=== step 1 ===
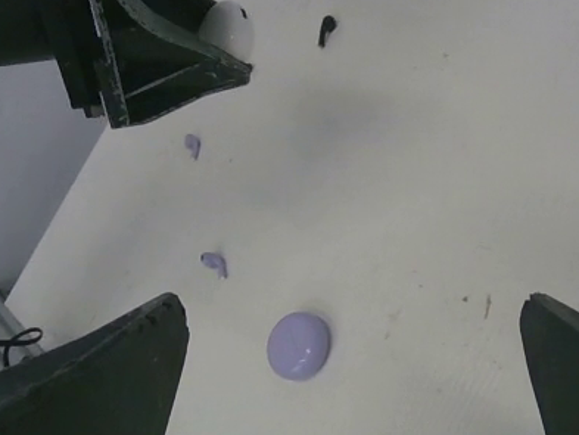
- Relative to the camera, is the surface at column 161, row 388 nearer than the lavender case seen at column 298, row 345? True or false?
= true
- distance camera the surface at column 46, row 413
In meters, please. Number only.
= 0.086
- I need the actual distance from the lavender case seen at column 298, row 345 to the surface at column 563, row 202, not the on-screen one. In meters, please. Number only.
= 0.206
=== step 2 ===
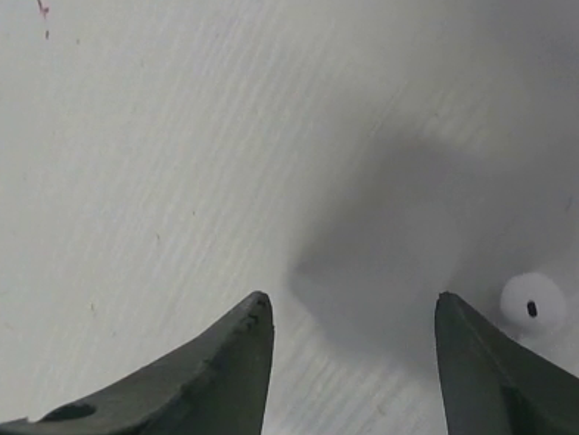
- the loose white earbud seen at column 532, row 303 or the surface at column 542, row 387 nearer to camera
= surface at column 542, row 387
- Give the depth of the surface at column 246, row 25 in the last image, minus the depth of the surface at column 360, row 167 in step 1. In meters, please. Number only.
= -0.310
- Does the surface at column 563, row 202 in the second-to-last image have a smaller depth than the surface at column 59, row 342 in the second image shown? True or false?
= false
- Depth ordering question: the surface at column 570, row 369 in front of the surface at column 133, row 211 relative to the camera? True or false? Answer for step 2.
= true
